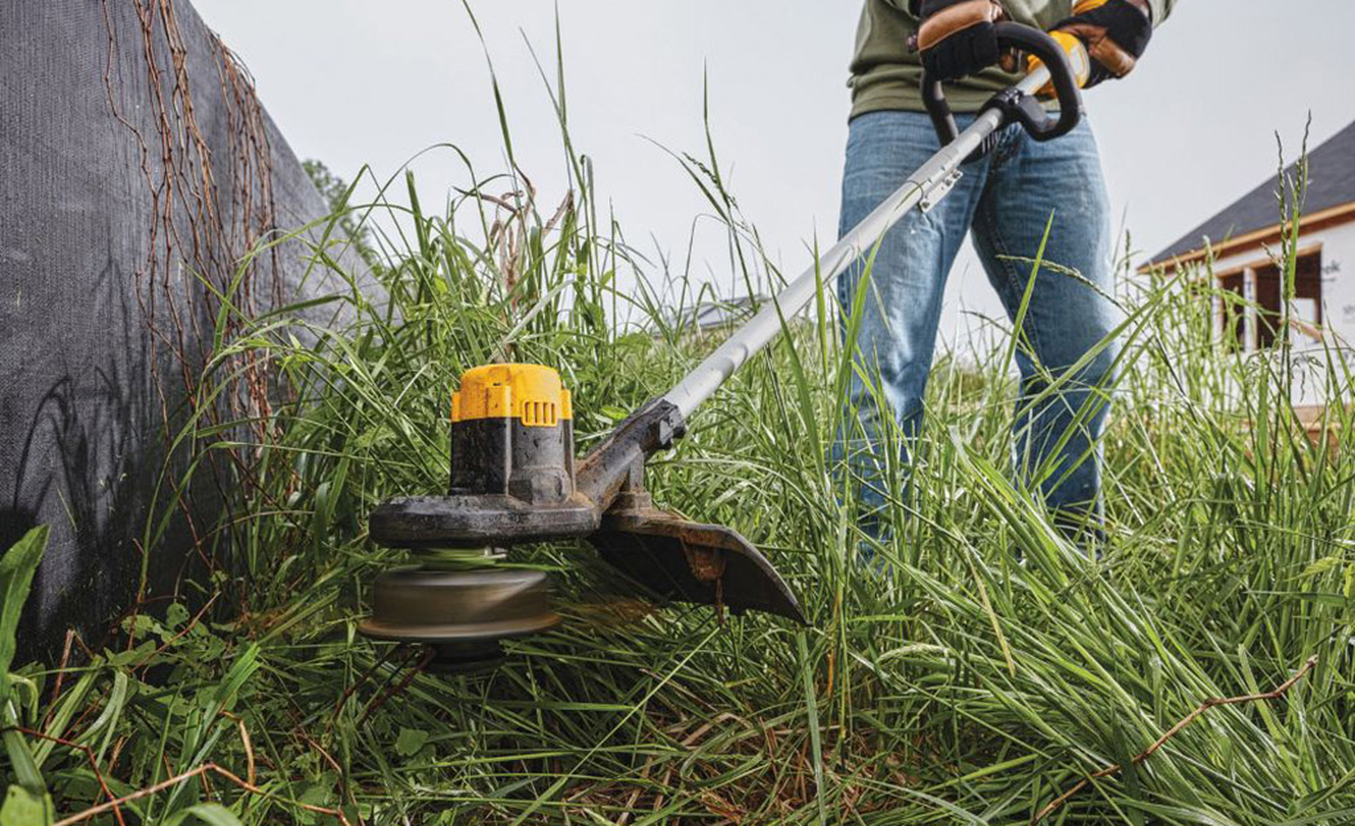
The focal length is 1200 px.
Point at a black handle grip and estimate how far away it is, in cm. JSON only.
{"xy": [1013, 98], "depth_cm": 151.8}
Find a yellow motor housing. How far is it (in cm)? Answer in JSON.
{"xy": [512, 395], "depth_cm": 94.2}
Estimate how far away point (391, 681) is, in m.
1.071
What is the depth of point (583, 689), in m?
1.140
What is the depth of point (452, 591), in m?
0.904
